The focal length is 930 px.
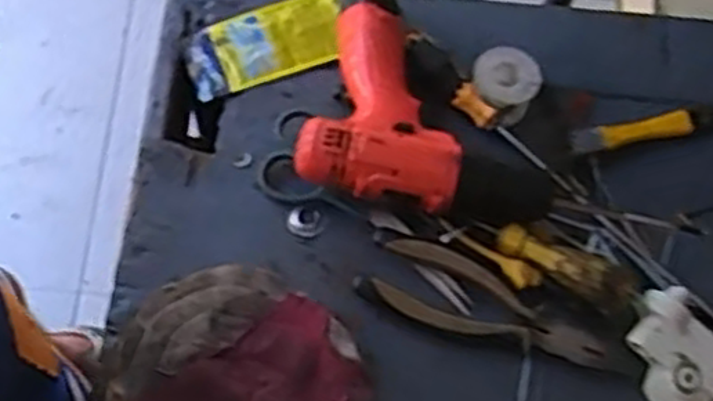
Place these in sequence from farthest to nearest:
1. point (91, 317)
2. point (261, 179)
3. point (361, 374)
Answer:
point (91, 317), point (261, 179), point (361, 374)

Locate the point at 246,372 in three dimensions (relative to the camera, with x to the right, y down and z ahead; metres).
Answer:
(-0.076, 0.119, 0.642)

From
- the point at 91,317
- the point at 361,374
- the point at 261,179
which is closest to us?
the point at 361,374

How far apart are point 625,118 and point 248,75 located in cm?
31.3

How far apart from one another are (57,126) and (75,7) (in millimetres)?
227

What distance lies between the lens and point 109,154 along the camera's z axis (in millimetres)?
1489

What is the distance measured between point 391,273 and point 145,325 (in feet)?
0.59

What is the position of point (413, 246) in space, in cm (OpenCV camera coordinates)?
(4.2, 3.4, 67.8)

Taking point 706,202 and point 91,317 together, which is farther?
point 91,317

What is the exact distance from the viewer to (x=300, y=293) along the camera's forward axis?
67.6 cm

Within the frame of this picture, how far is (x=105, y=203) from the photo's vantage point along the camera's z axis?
1.47 m

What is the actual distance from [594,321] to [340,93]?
0.870 feet

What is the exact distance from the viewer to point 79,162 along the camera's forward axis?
1.48 meters

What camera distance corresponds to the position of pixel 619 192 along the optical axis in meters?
0.74

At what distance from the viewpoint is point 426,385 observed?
0.66 metres

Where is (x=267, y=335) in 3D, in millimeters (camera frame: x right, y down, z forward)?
(-63, 95, 656)

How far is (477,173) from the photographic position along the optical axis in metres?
0.69

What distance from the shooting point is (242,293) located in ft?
2.20

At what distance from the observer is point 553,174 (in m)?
0.73

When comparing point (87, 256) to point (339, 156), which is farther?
point (87, 256)

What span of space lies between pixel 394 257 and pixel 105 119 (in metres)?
0.94

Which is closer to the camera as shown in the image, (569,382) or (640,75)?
(569,382)

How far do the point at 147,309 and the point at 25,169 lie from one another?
0.89m
